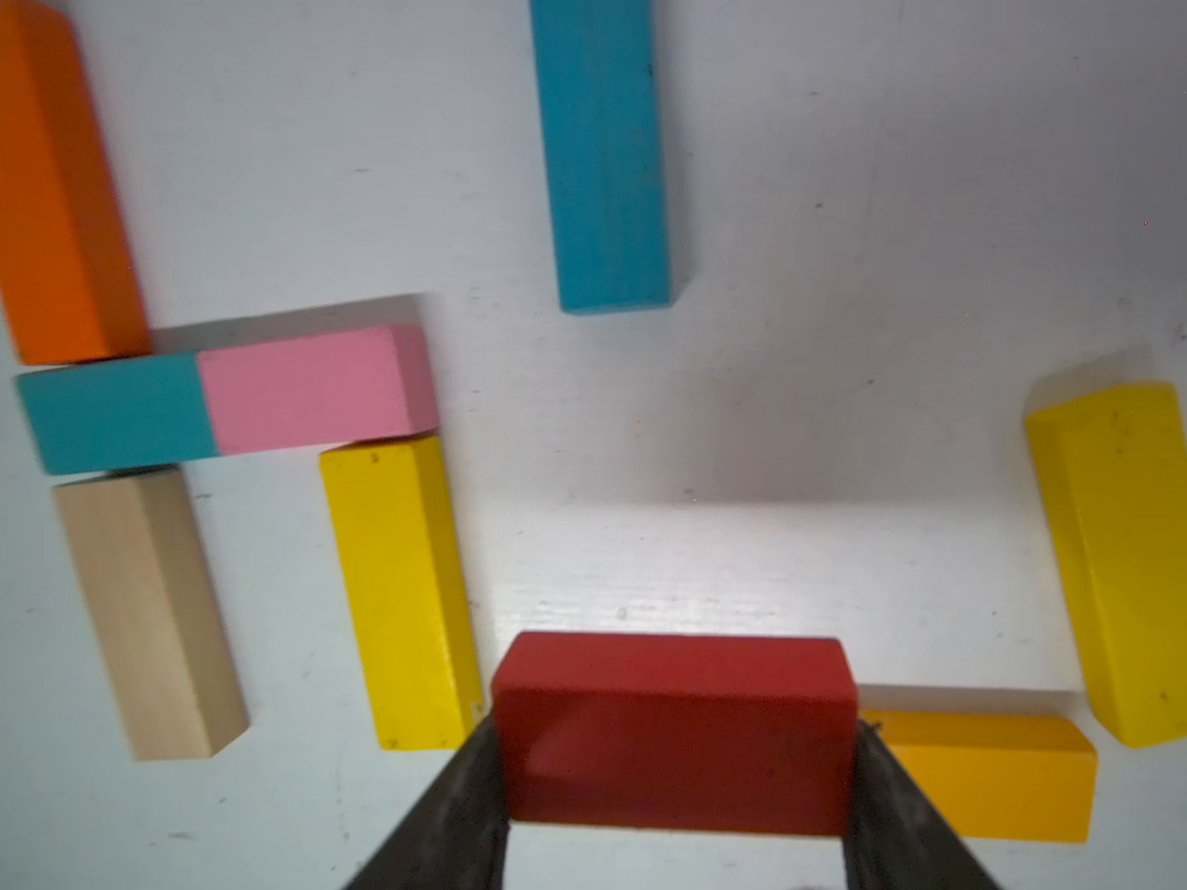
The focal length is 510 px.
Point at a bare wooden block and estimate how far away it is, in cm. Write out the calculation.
Position in the image: (125, 515)
Opposite edges: (115, 476), (190, 757)
Size in pixels = √((190 − 115)² + (757 − 476)²) = 291 px
Real size ≈ 8.7 cm
Distance = focal length × real size ÷ size in pixels = 510 × 8.7 ÷ 291 = 15.2 cm
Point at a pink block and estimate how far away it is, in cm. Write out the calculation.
Position in the image: (338, 388)
Opposite edges: (207, 406), (430, 375)
Size in pixels = √((430 − 207)² + (406 − 375)²) = 225 px
Real size ≈ 6.1 cm
Distance = focal length × real size ÷ size in pixels = 510 × 6.1 ÷ 225 = 13.8 cm
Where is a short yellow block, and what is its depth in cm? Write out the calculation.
Position in the image: (383, 480)
Opposite edges: (377, 442), (432, 749)
Size in pixels = √((432 − 377)² + (749 − 442)²) = 312 px
Real size ≈ 8.9 cm
Distance = focal length × real size ÷ size in pixels = 510 × 8.9 ÷ 312 = 14.5 cm
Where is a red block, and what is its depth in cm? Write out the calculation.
Position in the image: (688, 733)
Opposite edges: (496, 728), (854, 738)
Size in pixels = √((854 − 496)² + (738 − 728)²) = 358 px
Real size ≈ 5.6 cm
Distance = focal length × real size ÷ size in pixels = 510 × 5.6 ÷ 358 = 8.0 cm
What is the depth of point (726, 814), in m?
0.08
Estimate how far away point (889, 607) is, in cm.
15.2
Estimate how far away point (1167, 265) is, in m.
0.13
